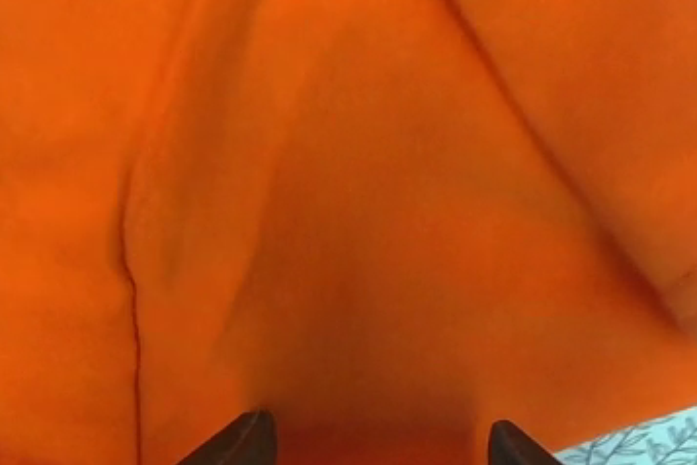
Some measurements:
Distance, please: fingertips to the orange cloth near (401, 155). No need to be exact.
2 inches.
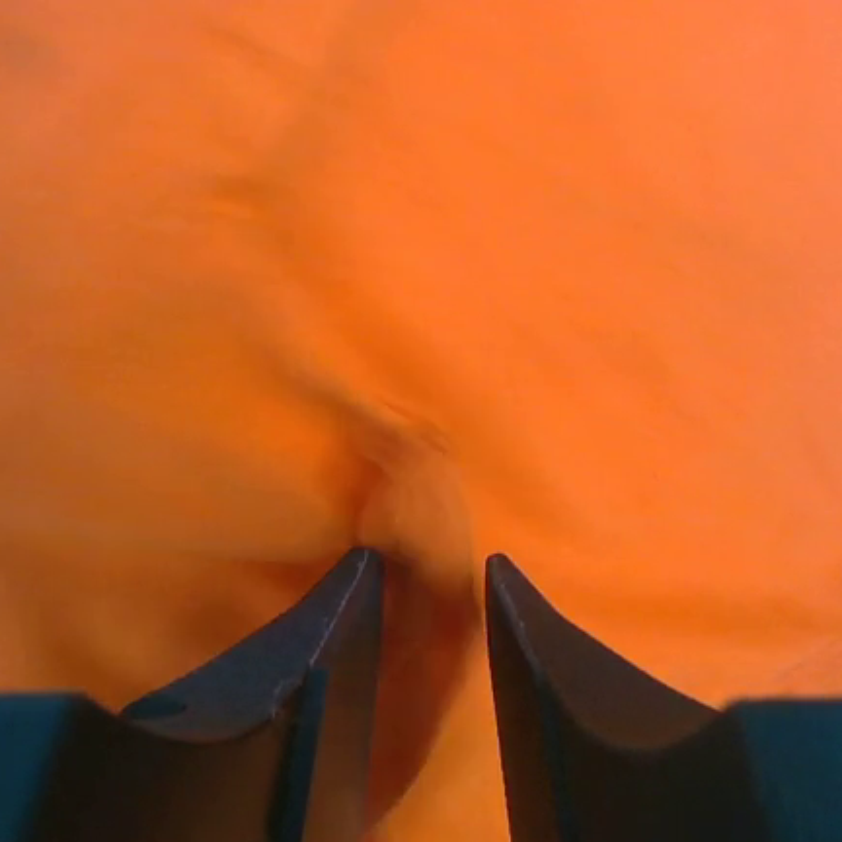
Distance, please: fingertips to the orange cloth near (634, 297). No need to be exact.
3 inches.
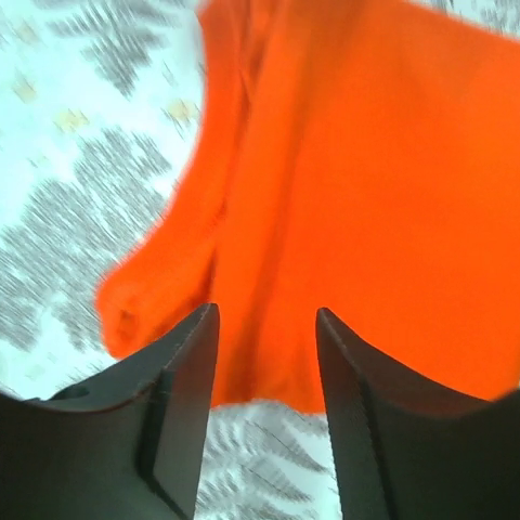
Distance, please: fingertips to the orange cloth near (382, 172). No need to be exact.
5 inches.
